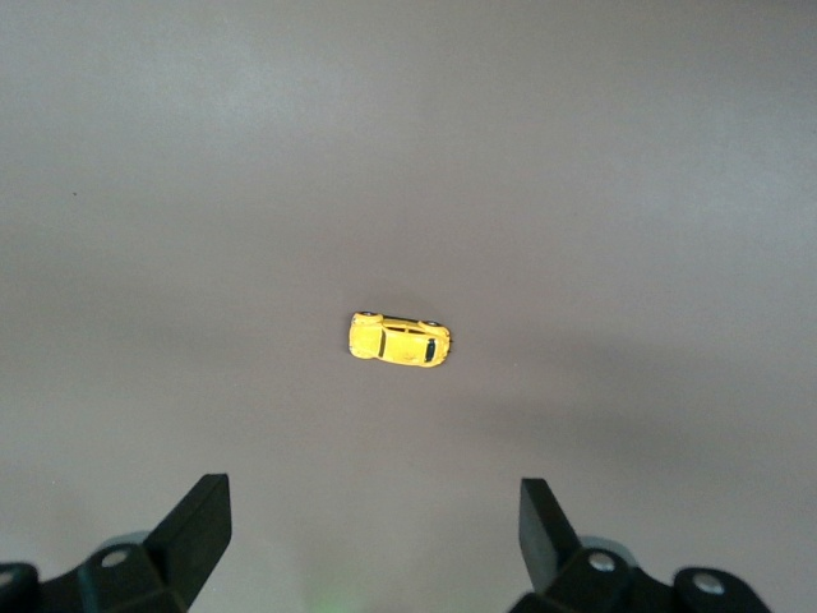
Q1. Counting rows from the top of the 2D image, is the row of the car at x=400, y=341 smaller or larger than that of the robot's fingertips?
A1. Smaller.

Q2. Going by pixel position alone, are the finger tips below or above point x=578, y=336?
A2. Below.

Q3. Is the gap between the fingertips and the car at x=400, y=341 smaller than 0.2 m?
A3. No.

